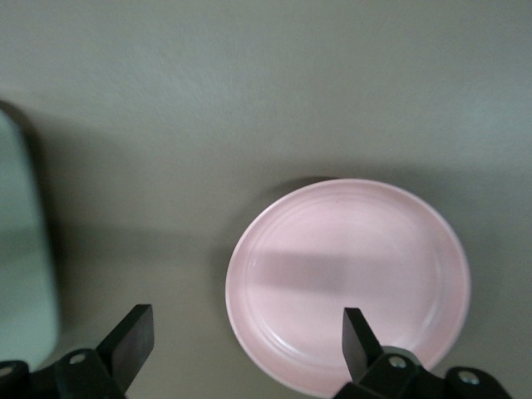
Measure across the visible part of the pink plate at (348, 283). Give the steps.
Actual span ≈ 19.8 cm
Edges: (229, 316), (463, 250)
Apparent span = √((463 − 229)² + (316 − 250)²) = 243 px
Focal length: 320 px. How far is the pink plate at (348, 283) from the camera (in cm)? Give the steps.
Distance = focal length × actual span ÷ apparent span = 320 × 19.8 ÷ 243 = 26.1 cm
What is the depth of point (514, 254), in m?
0.269
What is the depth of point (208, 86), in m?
0.255
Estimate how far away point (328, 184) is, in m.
0.257
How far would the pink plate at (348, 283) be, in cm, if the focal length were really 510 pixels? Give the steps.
Distance = focal length × actual span ÷ apparent span = 510 × 19.8 ÷ 243 = 41.6 cm
